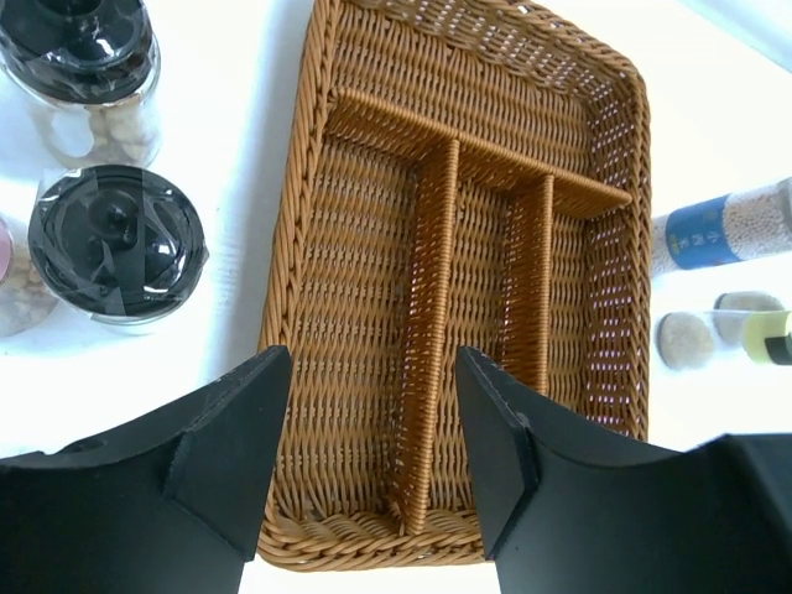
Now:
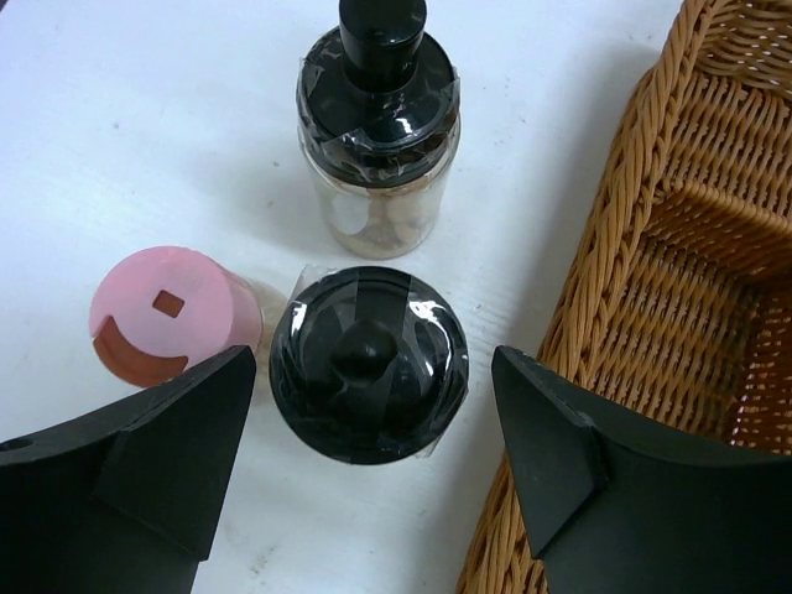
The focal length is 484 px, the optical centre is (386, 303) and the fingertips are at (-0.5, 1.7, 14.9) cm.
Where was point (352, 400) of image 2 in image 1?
[114, 268]
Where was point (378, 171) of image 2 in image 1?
[90, 87]
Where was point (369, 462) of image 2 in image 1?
[140, 311]
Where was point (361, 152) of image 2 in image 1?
[70, 70]
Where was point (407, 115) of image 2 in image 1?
[106, 37]
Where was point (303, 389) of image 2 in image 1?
[69, 268]
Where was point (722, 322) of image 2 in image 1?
[398, 194]
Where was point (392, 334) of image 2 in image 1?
[133, 200]
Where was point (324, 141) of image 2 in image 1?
[29, 60]
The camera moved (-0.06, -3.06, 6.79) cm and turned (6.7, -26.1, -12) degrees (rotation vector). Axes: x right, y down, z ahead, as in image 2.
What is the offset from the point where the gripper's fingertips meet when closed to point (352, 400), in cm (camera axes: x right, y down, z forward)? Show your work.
In image 1: (114, 268)
Lens distortion: small
Without the rotation = (114, 268) rotated by (-6.7, 26.1, 12) degrees = (364, 299)
Shift in y = 299 − 400 = -101 px
Pixels from centre = 299 − 303 = -4 px
Depth = (focal length × move down − pixels from centre × move ahead) / shift = (484 × (-3.06) − (-4) × 6.79) / (-101) = (-1481.04 − (-27.16)) / (-101) = -1453.88 / (-101) = 14.4 cm
Right of the camera = (x − centre x) × depth / focal length = (352 − 386) × 14.4 / 484 = -1.0 cm
Down from the camera = (y − centre y) × depth / focal length = (400 − 303) × 14.4 / 484 = 2.9 cm
Offset = (right, down, depth) − fingertips = (-1.0, 2.9, 14.4) − (-0.5, 1.7, 14.9) = (-0.5, 1.2, -0.5) cm
Between the fingers? yes
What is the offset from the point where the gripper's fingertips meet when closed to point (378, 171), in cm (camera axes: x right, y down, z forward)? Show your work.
In image 1: (90, 87)
Lens distortion: small, but the parallax is too slight for a reliable depth
Estimated depth ≈ 16.9 cm
Right of the camera = (x − centre x) × depth / focal length = (378 − 386) × 16.9 / 484 = -0.3 cm
Down from the camera = (y − centre y) × depth / focal length = (171 − 303) × 16.9 / 484 = -4.6 cm
Offset = (right, down, depth) − fingertips = (-0.3, -4.6, 16.9) − (-0.5, 1.7, 14.9) = (0.2, -6.3, 2.0) cm
Between the fingers? no
